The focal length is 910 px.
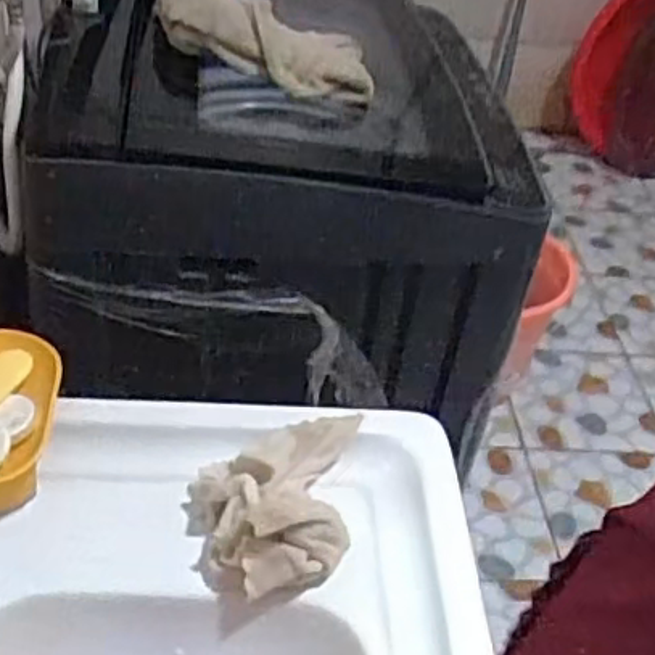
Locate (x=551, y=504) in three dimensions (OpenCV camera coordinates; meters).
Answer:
(0.426, 0.338, 1.791)

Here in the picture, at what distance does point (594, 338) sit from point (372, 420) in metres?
1.645

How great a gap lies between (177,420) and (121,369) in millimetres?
255

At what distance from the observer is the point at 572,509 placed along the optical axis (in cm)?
177.1

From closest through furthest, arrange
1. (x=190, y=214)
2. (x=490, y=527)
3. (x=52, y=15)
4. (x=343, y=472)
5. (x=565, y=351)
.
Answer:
(x=343, y=472)
(x=190, y=214)
(x=52, y=15)
(x=490, y=527)
(x=565, y=351)

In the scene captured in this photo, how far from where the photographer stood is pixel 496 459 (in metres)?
1.893

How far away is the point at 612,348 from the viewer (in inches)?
89.15

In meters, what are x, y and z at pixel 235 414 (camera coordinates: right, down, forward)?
(-0.075, 0.070, 0.733)

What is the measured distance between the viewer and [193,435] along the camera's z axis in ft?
2.358

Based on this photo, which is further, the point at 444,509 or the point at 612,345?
the point at 612,345

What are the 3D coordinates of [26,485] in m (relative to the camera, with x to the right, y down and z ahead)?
(-0.232, 0.121, 0.685)

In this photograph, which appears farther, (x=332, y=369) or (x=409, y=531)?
(x=332, y=369)

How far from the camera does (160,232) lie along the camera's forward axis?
0.873 meters

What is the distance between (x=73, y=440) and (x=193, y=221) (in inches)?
10.21

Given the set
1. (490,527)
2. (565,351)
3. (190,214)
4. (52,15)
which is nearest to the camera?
(190,214)

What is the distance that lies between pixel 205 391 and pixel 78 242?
22.2 cm

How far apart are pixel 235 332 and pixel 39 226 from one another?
0.228 m

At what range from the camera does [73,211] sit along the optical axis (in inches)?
33.54

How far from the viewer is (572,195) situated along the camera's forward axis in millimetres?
2738

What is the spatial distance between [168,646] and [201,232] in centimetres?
39.4

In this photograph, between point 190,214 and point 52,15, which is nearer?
point 190,214

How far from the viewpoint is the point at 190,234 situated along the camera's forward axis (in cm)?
87.7

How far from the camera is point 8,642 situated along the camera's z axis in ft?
2.031
